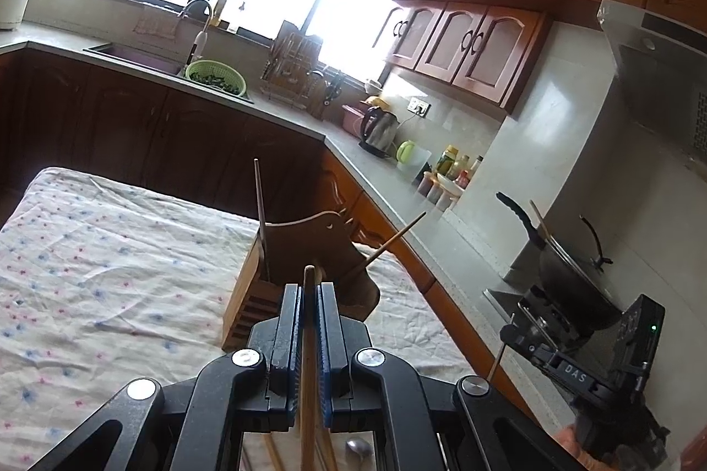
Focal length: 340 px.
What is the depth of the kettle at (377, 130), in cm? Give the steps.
Physical size ≈ 17.6 cm
Opposite edges: (361, 125), (394, 136)
Size in the image = √((394 − 361)² + (136 − 125)²) = 35 px
Distance from the camera = focal length × physical size ÷ size in the image = 340 × 17.6 ÷ 35 = 171.0 cm
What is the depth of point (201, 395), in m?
0.062
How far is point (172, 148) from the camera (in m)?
1.357
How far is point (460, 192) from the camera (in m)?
1.188
